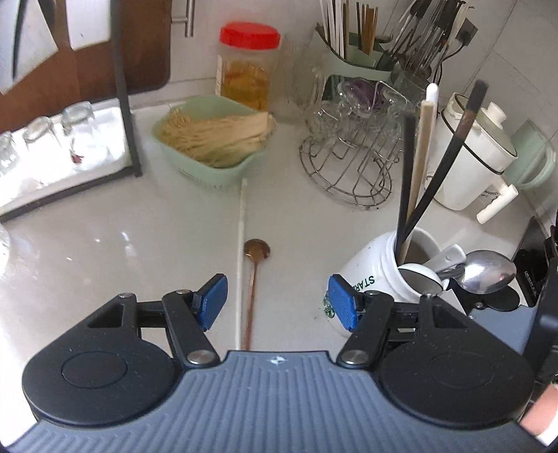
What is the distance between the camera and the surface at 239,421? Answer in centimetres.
4.1 centimetres

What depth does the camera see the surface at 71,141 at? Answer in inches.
10.4 inches

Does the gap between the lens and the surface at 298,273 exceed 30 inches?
no

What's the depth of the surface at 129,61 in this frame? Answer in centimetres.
25.8 centimetres

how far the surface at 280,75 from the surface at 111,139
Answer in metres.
0.295 metres

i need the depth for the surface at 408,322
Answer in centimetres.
8.1 centimetres

